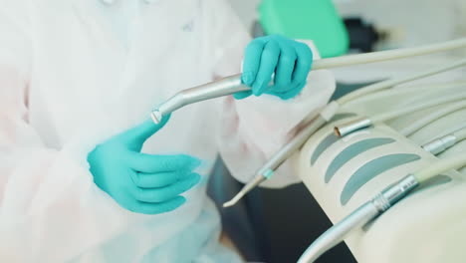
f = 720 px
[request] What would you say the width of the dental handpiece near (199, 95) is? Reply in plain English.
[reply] 1.9 cm
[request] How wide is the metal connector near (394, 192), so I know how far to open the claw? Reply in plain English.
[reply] The metal connector near (394, 192): about 1.9 cm.
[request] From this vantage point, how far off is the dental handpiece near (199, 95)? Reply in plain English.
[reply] Close to 91.4 cm.
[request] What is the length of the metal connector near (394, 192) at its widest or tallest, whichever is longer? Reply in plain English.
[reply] It comes to about 5.4 cm.
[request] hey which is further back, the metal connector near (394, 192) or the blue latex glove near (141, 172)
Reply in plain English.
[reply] The blue latex glove lies farther out.
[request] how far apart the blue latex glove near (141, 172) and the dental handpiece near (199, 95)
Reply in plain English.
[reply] It comes to 16.0 cm.
